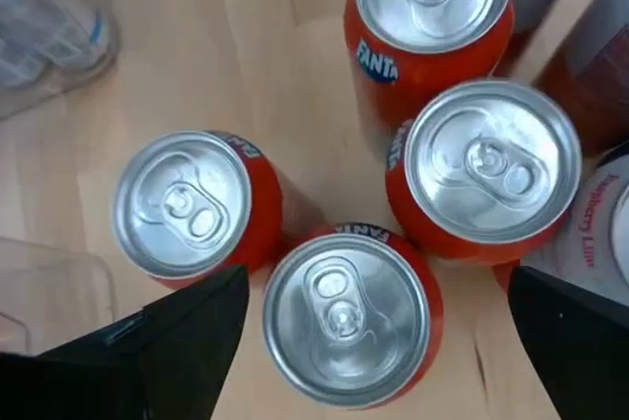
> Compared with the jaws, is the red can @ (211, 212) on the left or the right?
Left
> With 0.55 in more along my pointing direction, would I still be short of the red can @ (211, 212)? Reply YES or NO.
YES
